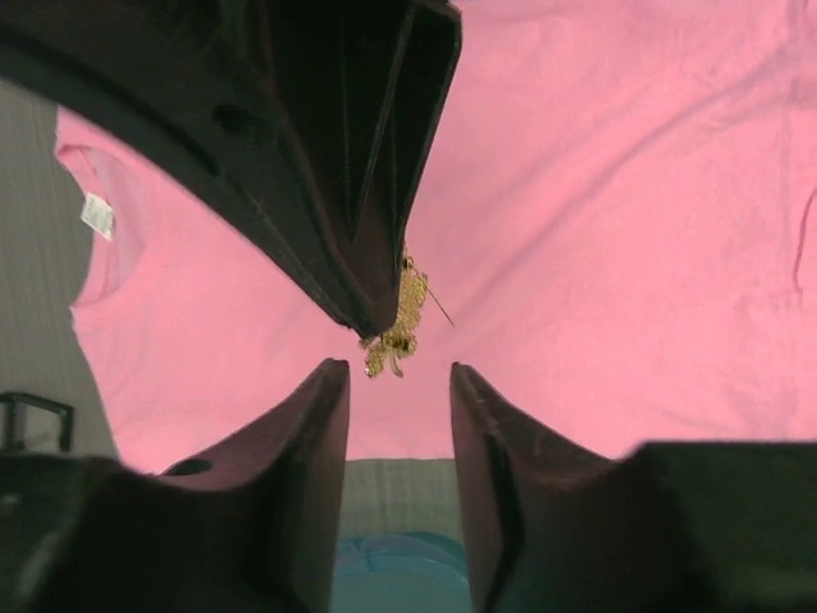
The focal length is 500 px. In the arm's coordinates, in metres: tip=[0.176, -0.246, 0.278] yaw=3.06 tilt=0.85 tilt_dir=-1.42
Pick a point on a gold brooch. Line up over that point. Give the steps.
Gold brooch: pixel (396, 345)
Where the gripper would land: (484, 314)
Gap right in the image: about -0.003 m
Gap up in the image: about 0.007 m (measured parallel to the ground, though from here the point appears below the landing spot)
Image right, in the arm's axes = (cos(yaw), sin(yaw)) = (cos(3.06), sin(3.06)) = (-0.997, 0.082)
Image up, in the arm's axes = (-sin(yaw), cos(yaw)) = (-0.082, -0.997)
Move = gap right * image right + gap up * image up = -0.003 * (-0.997, 0.082) + 0.007 * (-0.082, -0.997) = (0.002, -0.007) m
Target = tip + move = (0.176, -0.246) + (0.002, -0.007) = (0.178, -0.253) m
Length of the move = sqrt(0.002^2 + (-0.007)^2) = 0.007 m
Lined up to begin with (within 0.02 m)? 0.007 < 0.02, so yes
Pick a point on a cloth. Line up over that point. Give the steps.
Cloth: pixel (610, 224)
Where the gripper would land: (484, 314)
Gap right in the image: about 0.094 m
Gap up in the image: about 0.069 m
Image right, in the arm's axes = (cos(yaw), sin(yaw)) = (cos(3.06), sin(3.06)) = (-0.997, 0.082)
Image up, in the arm's axes = (-sin(yaw), cos(yaw)) = (-0.082, -0.997)
Move = gap right * image right + gap up * image up = 0.094 * (-0.997, 0.082) + 0.069 * (-0.082, -0.997) = (-0.099, -0.061) m
Target = tip + move = (0.176, -0.246) + (-0.099, -0.061) = (0.077, -0.307) m
Length of the move = sqrt((-0.099)^2 + (-0.061)^2) = 0.116 m
Lined up to begin with (within 0.02 m)? 0.116 >= 0.02, so no
